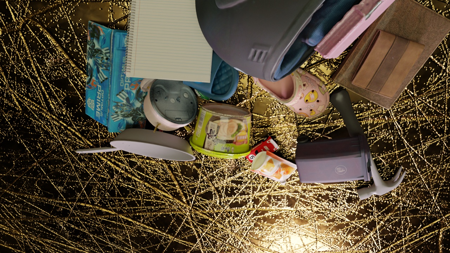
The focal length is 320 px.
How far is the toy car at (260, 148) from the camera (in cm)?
81.7
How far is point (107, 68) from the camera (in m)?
0.715
